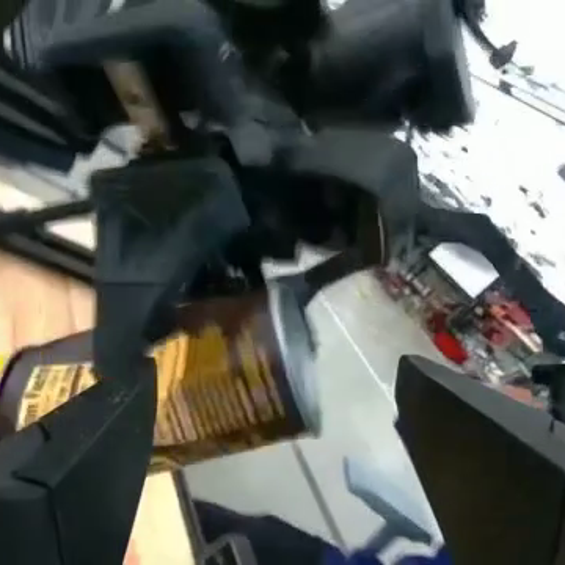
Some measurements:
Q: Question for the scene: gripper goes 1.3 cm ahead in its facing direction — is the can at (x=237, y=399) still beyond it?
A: Yes
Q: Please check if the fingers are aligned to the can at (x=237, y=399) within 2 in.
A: Yes
